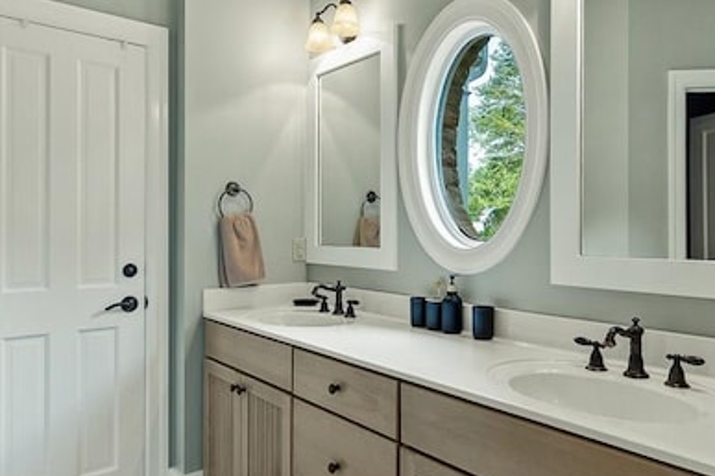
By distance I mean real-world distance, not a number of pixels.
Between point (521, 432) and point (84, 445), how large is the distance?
6.38 ft

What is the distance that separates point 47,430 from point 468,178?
1.93 metres

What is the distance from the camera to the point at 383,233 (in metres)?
2.37

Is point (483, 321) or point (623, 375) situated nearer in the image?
point (623, 375)

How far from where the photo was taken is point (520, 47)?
1788 millimetres

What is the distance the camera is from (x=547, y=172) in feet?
5.68

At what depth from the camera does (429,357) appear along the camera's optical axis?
63.8 inches

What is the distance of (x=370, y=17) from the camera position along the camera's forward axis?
242cm

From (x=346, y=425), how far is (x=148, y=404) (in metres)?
1.23

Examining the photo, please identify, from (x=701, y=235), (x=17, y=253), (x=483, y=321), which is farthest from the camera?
(x=17, y=253)

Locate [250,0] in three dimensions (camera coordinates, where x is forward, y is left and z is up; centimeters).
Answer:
(261, 51, 114)

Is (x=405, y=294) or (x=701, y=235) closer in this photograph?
(x=701, y=235)

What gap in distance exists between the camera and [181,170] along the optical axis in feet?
8.06

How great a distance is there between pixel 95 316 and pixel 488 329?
161 cm

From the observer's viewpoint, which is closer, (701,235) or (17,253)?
(701,235)

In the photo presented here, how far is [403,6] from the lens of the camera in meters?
2.26

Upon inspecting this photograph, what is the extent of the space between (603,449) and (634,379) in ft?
1.47

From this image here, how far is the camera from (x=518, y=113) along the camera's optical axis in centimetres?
187

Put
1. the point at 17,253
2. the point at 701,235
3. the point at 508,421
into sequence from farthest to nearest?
the point at 17,253 > the point at 701,235 > the point at 508,421

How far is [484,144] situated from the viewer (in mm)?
2004

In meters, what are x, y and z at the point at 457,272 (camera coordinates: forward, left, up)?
(2.04, -0.38, -0.13)

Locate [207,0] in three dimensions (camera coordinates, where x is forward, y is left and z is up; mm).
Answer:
(2489, 678, 1084)

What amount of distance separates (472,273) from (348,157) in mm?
894
